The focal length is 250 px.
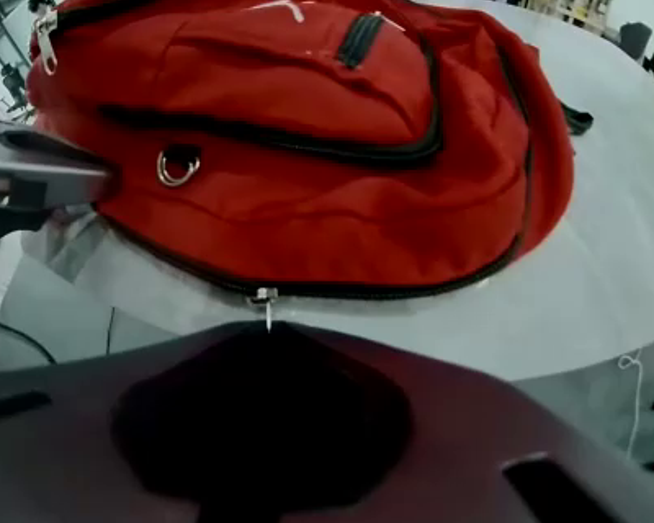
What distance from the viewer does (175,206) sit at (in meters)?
0.127

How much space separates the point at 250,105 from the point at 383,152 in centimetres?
7.3

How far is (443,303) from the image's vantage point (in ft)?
0.398

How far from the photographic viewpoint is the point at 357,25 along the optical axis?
11.0 cm

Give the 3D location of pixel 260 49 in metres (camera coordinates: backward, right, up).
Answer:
(-0.094, -0.030, 0.108)

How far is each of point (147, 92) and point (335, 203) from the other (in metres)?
0.126

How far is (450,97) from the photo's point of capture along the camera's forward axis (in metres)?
0.131

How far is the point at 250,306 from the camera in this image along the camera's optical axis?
4.83 inches

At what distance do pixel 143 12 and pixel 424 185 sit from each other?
20.0 cm

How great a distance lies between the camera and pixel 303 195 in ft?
0.407

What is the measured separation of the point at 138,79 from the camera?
89 millimetres

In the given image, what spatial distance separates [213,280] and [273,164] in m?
0.072

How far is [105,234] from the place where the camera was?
13.1 cm

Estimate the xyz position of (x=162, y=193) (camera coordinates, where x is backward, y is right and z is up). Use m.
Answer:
(-0.130, -0.103, 0.040)

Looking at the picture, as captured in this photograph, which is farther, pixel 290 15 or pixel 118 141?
pixel 118 141

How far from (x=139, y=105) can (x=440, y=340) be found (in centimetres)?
20.6

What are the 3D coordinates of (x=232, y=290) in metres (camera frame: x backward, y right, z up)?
(-0.119, -0.046, -0.016)

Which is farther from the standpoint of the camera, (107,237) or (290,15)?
(107,237)

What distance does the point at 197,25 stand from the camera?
86 millimetres

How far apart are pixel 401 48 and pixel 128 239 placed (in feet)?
0.718
